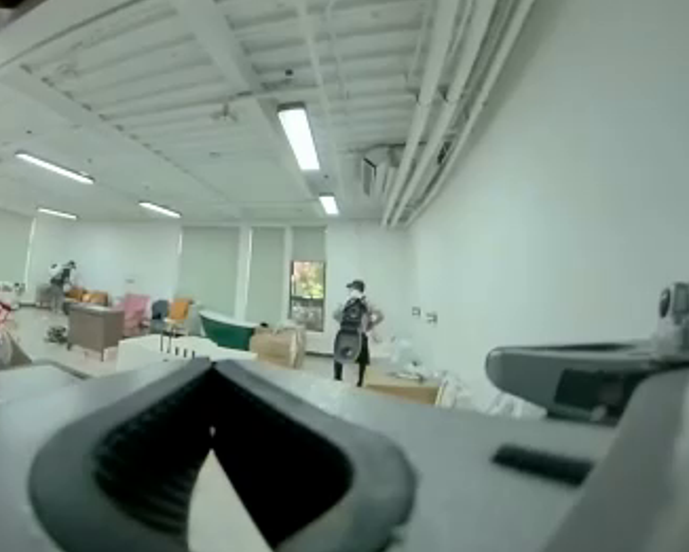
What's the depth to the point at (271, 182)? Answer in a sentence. From the lens, the point at (271, 182) is about 4.33 m away.
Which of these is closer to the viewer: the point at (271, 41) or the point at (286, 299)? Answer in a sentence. Of the point at (271, 41) and the point at (286, 299), the one in front from the camera's view is the point at (271, 41).
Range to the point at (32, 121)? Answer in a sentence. The range from the camera to the point at (32, 121) is 1.79 m.
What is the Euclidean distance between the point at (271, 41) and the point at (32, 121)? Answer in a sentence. The direct distance between the point at (271, 41) and the point at (32, 121) works out to 2.57 m.
